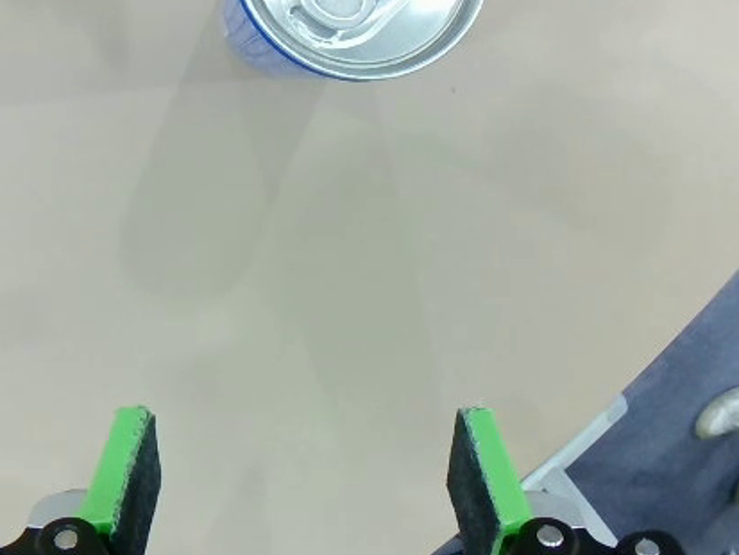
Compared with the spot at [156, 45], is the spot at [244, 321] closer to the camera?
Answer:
no
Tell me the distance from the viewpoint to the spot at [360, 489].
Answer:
around 0.312m
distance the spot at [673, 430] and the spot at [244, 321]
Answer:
around 1.553m
